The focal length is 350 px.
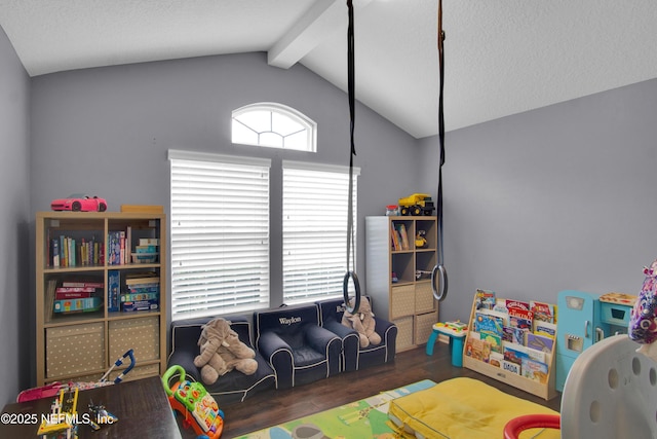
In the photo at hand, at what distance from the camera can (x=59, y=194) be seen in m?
2.79

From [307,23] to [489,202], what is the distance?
2660mm

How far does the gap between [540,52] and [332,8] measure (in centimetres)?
167

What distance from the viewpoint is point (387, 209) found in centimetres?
431

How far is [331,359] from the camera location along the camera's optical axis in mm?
3385

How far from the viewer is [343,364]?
3480 mm

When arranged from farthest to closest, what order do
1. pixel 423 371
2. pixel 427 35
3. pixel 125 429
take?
pixel 423 371 → pixel 427 35 → pixel 125 429

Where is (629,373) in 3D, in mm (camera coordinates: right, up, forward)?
(714, -365, 840)

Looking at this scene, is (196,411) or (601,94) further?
(601,94)

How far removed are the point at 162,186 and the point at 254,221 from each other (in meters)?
0.92

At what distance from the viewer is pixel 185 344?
316 cm

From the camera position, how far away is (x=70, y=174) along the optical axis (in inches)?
111

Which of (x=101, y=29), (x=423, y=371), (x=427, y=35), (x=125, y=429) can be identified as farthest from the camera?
(x=423, y=371)

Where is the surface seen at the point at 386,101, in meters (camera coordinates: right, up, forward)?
(0.68, 1.39, 4.18)

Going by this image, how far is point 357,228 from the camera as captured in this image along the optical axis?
435 cm

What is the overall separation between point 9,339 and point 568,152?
14.9ft

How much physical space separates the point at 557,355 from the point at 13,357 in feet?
13.5

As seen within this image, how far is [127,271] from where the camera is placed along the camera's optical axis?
2949 mm

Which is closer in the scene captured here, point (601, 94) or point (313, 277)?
point (601, 94)

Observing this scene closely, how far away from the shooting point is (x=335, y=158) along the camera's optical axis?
415cm

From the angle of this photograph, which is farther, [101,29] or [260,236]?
[260,236]

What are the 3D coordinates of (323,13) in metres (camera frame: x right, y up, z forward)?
(-0.03, 1.51, 2.61)

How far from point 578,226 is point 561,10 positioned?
182cm
